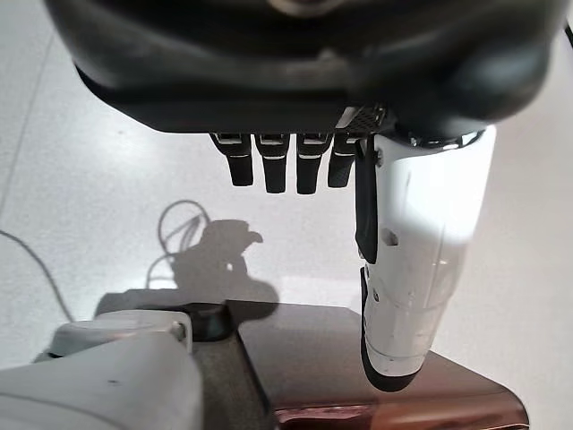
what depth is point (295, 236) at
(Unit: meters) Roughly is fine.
approx. 0.65 meters

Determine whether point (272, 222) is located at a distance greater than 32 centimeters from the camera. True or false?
true

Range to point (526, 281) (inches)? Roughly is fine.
approx. 33 inches

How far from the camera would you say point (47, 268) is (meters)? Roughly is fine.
approx. 0.49 meters

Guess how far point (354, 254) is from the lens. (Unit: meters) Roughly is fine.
approx. 0.69 meters

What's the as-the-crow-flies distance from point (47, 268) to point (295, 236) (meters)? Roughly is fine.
approx. 0.45 meters

